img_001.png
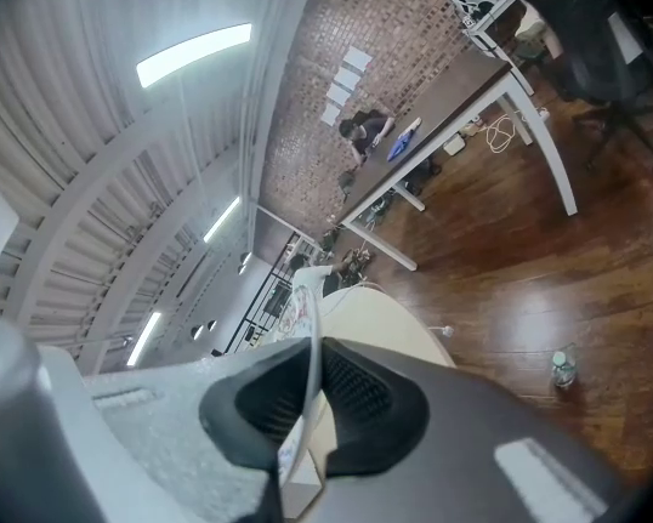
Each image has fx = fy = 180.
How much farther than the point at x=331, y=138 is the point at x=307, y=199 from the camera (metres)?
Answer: 1.45
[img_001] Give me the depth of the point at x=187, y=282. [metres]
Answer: 3.75
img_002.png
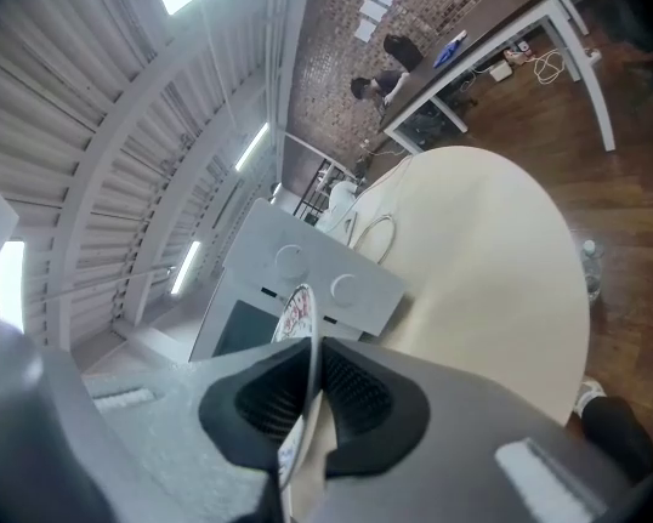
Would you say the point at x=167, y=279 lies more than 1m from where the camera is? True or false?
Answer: True
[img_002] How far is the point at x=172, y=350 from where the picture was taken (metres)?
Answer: 2.35
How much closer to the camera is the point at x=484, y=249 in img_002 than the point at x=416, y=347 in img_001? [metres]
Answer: 0.04
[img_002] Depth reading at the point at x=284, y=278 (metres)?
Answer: 0.21
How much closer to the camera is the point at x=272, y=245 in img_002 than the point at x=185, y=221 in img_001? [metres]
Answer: 2.20
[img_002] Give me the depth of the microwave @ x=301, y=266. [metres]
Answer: 0.21
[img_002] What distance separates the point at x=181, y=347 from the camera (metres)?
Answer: 2.52
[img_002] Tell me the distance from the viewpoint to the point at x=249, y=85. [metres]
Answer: 2.18
